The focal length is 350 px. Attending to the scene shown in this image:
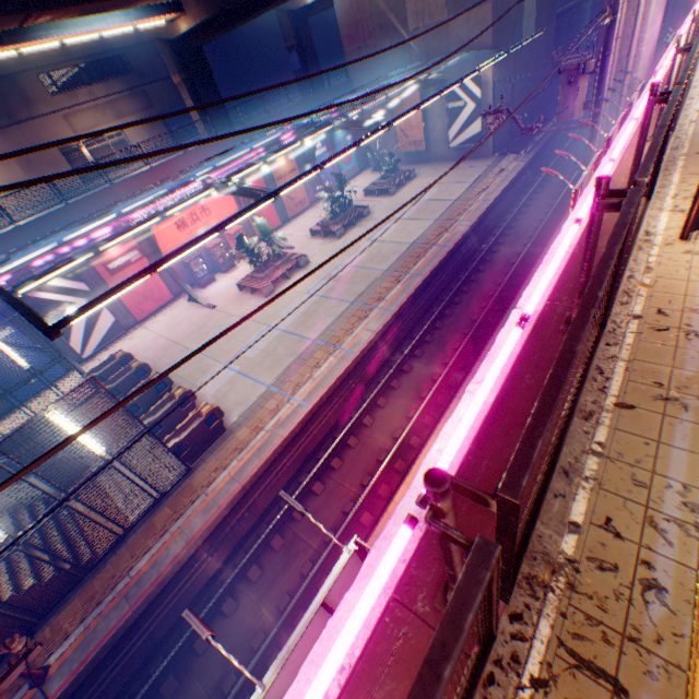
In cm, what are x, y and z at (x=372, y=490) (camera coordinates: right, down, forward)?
(75, 451, 1116)

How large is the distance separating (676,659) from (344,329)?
14307 millimetres

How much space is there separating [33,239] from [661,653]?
2412 cm

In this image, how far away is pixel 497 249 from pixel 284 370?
13900mm

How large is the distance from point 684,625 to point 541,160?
106 feet

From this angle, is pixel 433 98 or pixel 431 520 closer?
pixel 431 520

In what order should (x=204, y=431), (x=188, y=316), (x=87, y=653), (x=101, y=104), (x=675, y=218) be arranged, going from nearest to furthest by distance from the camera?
(x=675, y=218) → (x=87, y=653) → (x=204, y=431) → (x=188, y=316) → (x=101, y=104)

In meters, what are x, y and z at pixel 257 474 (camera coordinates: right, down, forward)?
(-3.09, 4.18, 11.69)

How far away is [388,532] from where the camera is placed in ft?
10.0

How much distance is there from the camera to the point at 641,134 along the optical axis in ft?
12.9

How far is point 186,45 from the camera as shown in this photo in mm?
27328

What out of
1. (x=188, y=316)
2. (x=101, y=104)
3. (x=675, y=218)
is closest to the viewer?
(x=675, y=218)

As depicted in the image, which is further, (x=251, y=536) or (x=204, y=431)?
(x=204, y=431)

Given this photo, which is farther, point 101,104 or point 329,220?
point 101,104

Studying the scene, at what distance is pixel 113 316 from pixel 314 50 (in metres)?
35.6

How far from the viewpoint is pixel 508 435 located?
2594 millimetres

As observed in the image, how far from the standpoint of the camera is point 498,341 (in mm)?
4379

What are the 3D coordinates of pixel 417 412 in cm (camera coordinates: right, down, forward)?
(248, 228, 1268)

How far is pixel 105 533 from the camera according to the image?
10.4 meters

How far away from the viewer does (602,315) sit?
2.93 meters

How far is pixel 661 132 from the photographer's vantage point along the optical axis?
2807mm

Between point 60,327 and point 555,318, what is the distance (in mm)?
9391

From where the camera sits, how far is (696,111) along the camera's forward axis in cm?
868
